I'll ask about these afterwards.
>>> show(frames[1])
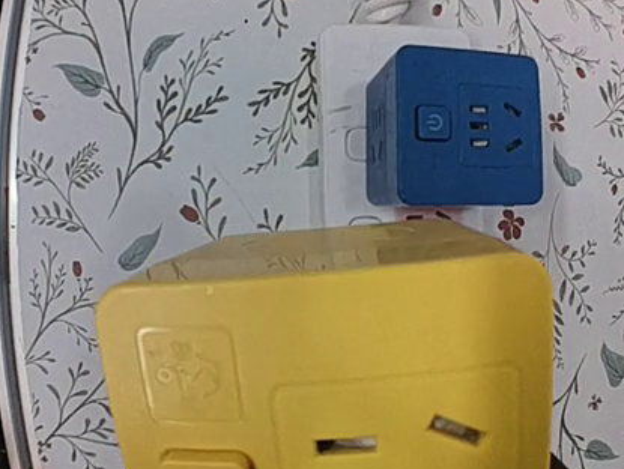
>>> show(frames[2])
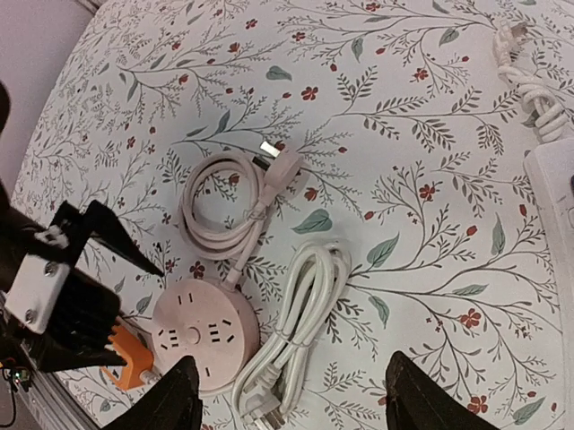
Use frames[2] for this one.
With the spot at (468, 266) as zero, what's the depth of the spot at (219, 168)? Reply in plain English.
by 8.8 cm

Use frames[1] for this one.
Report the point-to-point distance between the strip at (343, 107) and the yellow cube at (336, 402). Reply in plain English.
Around 19.2 cm, point to point.

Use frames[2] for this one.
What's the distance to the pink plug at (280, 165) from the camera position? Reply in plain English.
About 25.7 cm from the camera.

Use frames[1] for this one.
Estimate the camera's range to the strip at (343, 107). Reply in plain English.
The strip at (343, 107) sits about 23.4 cm away.

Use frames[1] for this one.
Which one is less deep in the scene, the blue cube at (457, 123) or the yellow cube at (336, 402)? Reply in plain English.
The yellow cube is nearer the lens.

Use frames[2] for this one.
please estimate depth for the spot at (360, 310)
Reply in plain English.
22.7 cm, roughly.

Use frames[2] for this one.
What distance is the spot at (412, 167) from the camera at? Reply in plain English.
Estimated at 23.3 cm.

